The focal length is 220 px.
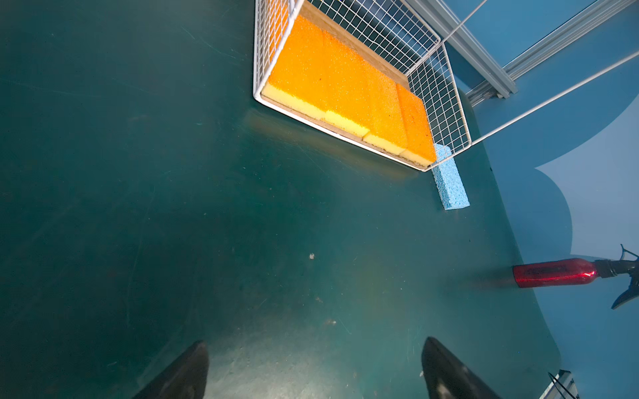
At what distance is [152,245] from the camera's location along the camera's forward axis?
0.149 meters

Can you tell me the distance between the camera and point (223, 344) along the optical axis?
157 millimetres

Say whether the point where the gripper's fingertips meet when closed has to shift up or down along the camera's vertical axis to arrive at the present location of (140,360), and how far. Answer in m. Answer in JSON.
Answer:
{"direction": "down", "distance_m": 0.027}

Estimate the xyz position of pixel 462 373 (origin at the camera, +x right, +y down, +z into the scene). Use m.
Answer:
(0.047, 0.046, 0.072)

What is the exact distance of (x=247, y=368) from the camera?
16.1cm

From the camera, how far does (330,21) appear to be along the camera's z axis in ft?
1.076

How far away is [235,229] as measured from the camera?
0.597 feet

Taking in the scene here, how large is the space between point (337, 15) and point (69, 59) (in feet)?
1.123

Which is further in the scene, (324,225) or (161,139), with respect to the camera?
(324,225)

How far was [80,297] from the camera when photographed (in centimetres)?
12.5

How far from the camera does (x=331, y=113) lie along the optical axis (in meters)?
0.241

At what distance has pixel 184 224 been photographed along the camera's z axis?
6.42 inches

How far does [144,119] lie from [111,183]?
0.169 feet

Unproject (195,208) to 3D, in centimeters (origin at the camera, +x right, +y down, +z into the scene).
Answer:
(-9.1, -0.7, 17.0)

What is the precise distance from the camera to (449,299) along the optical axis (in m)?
0.326

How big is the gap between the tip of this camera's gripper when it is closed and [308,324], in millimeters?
107

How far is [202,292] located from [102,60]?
173 millimetres

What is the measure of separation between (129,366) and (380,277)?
8.81 inches

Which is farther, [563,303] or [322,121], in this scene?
[563,303]

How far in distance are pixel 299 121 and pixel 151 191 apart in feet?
0.525

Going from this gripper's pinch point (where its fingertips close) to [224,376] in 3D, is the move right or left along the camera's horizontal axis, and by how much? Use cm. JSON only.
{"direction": "left", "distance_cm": 6.1}

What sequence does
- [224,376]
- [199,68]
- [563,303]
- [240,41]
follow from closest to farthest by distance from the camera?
[224,376]
[199,68]
[240,41]
[563,303]

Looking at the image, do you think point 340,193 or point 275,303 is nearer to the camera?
point 275,303

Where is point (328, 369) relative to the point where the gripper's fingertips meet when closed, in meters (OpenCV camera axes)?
(0.012, 0.071, 0.100)

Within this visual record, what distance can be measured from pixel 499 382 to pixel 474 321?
9.2 centimetres

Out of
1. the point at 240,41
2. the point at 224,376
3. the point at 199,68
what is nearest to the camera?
the point at 224,376

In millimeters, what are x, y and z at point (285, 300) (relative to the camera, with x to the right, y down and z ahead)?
(-26, 64, 190)
